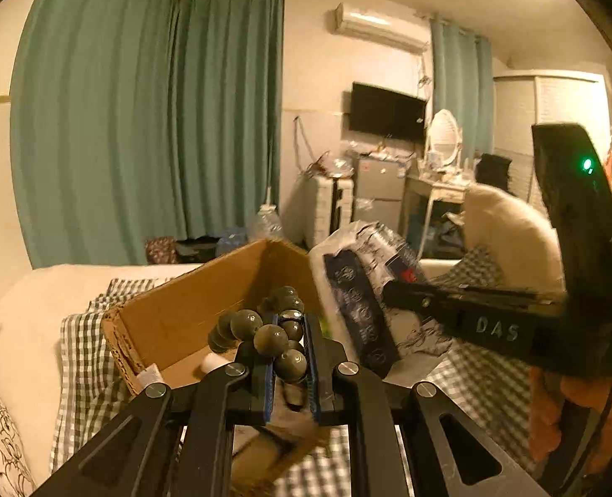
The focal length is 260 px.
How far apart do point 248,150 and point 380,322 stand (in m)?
2.049

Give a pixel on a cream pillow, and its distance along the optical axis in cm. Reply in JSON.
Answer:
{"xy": [507, 236], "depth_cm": 39.1}

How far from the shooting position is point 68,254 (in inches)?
27.35

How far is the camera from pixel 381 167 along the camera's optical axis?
1.749 m

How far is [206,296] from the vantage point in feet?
1.070

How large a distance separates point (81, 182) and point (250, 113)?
4.726ft

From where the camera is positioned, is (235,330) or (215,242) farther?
(215,242)

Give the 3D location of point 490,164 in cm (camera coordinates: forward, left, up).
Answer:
(186.2, -174.3, 78.8)

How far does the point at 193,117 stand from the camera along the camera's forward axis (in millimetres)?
1760

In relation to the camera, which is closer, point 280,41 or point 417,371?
point 417,371

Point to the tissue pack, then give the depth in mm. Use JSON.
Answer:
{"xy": [353, 299], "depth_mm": 170}

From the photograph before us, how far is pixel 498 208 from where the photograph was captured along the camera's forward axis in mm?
437

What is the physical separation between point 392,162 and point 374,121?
455mm

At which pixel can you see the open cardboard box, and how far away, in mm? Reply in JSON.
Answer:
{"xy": [190, 303], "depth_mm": 306}

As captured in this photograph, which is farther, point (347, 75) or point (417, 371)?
point (347, 75)

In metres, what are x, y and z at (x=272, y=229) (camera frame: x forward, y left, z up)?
(1.677, 0.220, 0.125)

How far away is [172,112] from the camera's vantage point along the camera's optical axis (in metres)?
1.658

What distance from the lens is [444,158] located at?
6.715ft

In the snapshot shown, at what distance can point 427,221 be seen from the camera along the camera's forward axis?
189.2 centimetres

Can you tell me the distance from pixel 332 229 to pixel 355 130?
2.868ft
